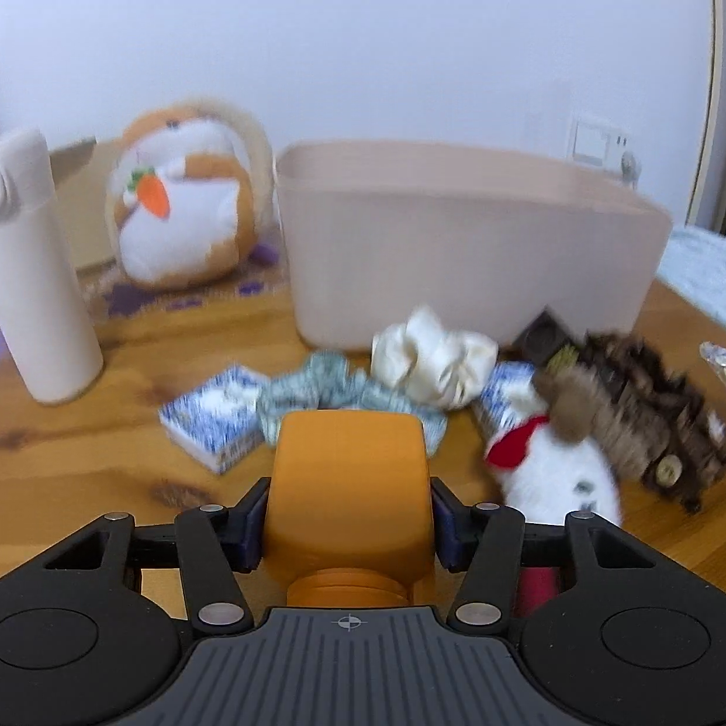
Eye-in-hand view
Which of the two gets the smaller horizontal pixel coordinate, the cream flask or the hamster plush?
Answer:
the cream flask
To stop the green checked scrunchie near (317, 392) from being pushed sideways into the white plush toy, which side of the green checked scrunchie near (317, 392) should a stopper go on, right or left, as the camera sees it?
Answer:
right
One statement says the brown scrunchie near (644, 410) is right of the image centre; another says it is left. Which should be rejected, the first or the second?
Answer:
the second
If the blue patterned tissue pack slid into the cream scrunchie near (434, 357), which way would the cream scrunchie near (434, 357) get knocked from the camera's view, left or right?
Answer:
right
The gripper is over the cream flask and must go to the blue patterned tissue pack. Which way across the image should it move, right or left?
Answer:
right
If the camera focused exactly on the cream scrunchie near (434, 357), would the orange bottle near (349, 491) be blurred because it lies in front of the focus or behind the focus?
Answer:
in front of the focus
